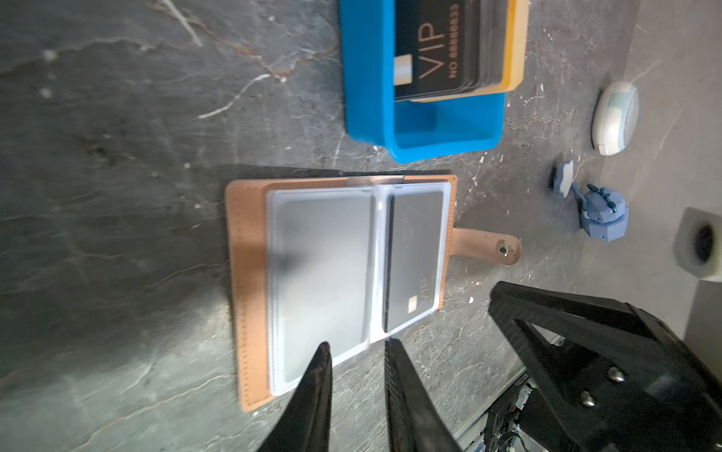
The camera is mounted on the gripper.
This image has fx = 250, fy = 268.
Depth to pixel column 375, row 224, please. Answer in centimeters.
The estimated depth of pixel column 375, row 224 from the camera is 14.7 cm.
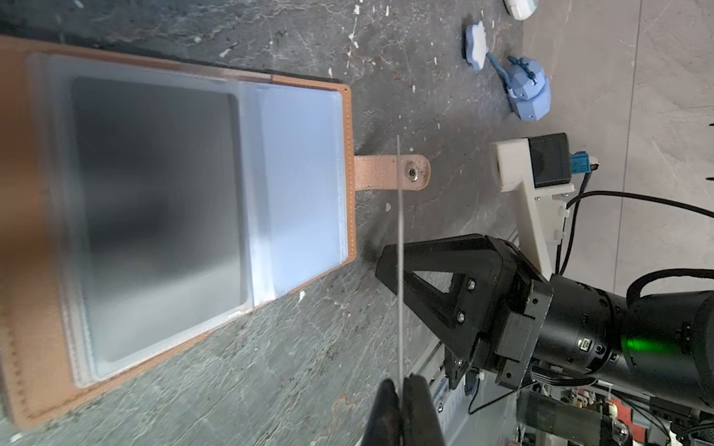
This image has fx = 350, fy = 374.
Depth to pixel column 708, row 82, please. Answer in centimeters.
The estimated depth of pixel column 708, row 82 from the camera is 47.4 cm.
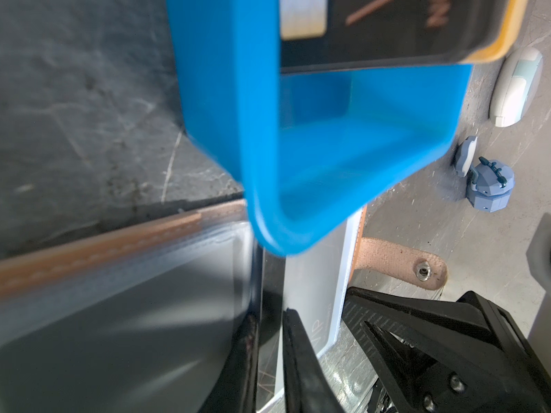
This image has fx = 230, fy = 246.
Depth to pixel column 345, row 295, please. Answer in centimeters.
The estimated depth of pixel column 345, row 295 from the camera is 15.4 cm.
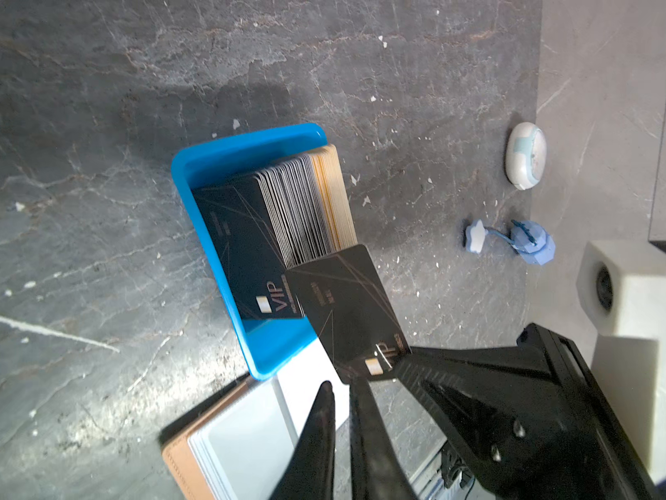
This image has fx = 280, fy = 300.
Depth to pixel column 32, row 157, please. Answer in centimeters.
The estimated depth of pixel column 32, row 157 from the camera is 13.4 cm.
